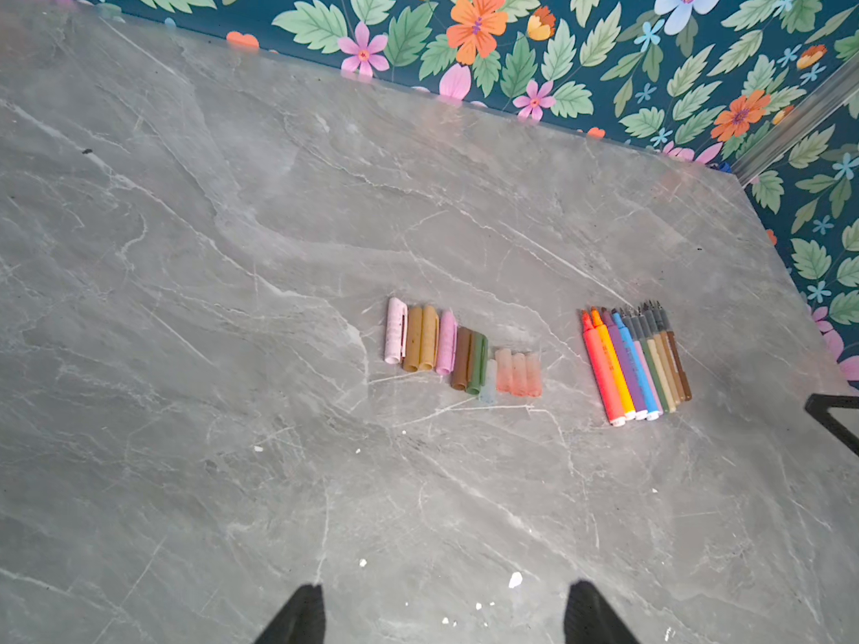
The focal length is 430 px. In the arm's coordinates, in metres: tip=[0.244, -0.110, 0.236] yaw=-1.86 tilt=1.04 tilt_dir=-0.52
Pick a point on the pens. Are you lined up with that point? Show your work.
Pens: pixel (637, 365)
Spot straight below the gripper: (314, 629)
Error right in the picture ≈ 0.302 m
Error up in the picture ≈ 0.229 m
Picture right, in the arm's axes = (cos(yaw), sin(yaw)) = (cos(-1.86), sin(-1.86)) = (-0.285, -0.958)
Picture up, in the arm's axes = (-sin(yaw), cos(yaw)) = (0.958, -0.285)
Move = error right * picture right + error up * picture up = 0.302 * (-0.285, -0.958) + 0.229 * (0.958, -0.285) = (0.133, -0.355) m
New position = tip + move = (0.244, -0.110) + (0.133, -0.355) = (0.377, -0.465) m
Distance to move = sqrt(0.133^2 + (-0.355)^2) = 0.379 m
Lined up (within 0.02 m)? 0.379 >= 0.02, so no
